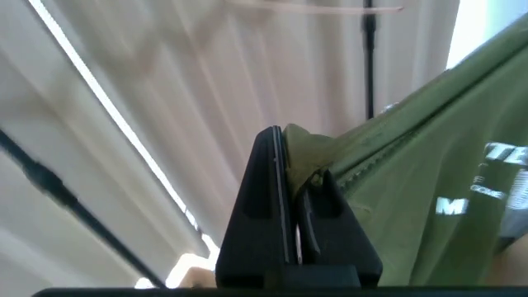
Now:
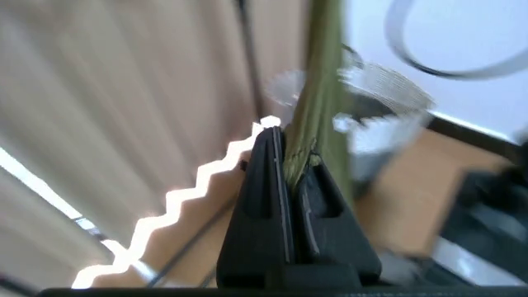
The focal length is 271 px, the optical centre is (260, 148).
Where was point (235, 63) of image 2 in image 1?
[352, 87]
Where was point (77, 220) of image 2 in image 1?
[186, 213]
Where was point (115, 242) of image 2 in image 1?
[209, 237]
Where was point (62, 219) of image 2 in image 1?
[175, 210]
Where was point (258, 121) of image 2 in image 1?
hidden
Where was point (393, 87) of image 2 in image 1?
out of view
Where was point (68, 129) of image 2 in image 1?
[194, 134]
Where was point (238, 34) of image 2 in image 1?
[361, 58]
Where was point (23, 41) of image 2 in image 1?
[178, 60]
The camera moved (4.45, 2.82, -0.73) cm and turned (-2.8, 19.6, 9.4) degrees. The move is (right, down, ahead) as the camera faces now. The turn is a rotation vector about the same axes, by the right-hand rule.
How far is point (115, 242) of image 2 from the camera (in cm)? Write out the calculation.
Same point in image 1: (209, 237)
Lens distortion: small
Without the rotation = (209, 237) rotated by (2.8, -19.6, -9.4) degrees = (121, 249)
Parallax in y = 249 − 242 = 7 px, too small to triangulate
Estimated depth ≈ 104.2 cm
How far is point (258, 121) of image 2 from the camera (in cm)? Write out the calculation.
Same point in image 1: hidden, so can't triangulate
Estimated depth ≈ 136.8 cm
